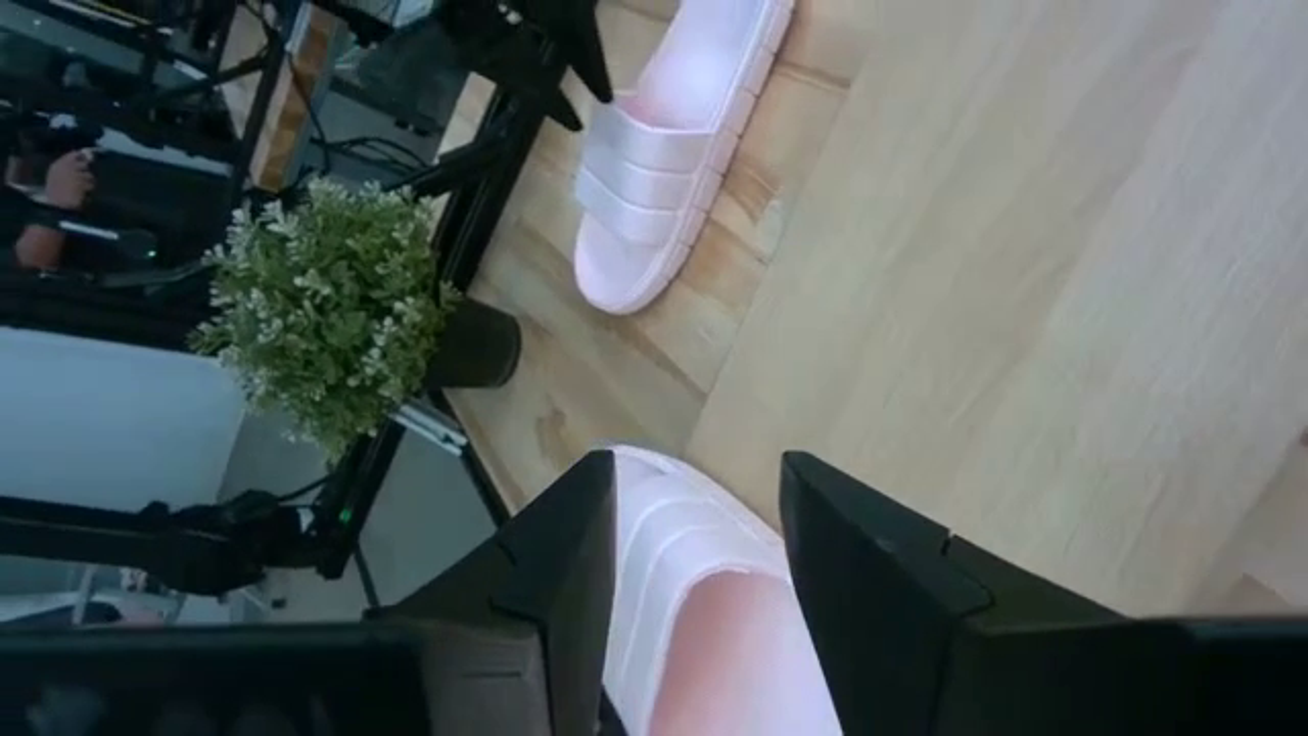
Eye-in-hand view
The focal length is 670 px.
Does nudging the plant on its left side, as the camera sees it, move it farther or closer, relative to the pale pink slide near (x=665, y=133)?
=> closer
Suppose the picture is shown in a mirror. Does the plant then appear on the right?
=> yes
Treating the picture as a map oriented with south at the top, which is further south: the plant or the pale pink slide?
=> the pale pink slide
